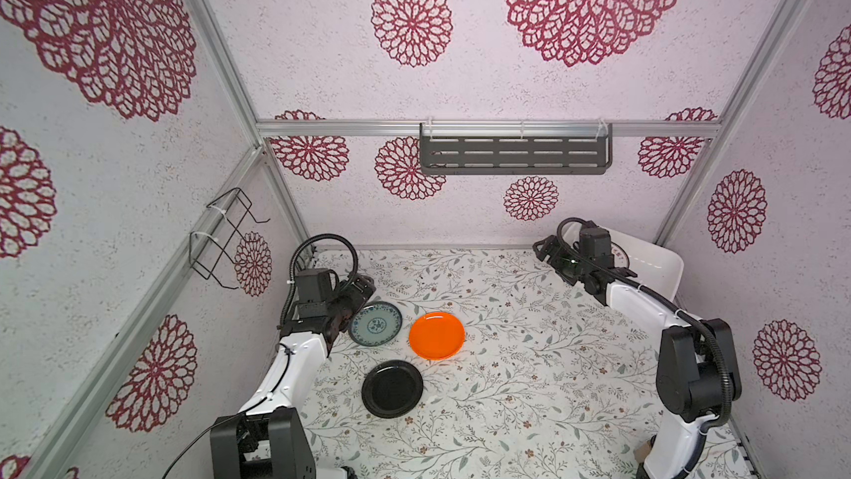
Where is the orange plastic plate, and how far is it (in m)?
(435, 336), 1.029 m
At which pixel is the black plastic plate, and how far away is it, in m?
(392, 388), 0.906 m
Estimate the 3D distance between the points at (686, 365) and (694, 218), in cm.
77.6
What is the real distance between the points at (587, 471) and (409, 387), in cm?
44.6
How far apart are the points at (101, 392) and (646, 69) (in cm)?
119.9
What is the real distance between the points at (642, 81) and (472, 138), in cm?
42.8
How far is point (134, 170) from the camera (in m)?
0.62
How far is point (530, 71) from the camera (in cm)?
86.7
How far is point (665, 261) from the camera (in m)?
1.17
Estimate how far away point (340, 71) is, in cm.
86.2
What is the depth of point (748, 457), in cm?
85.5
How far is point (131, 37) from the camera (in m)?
0.62
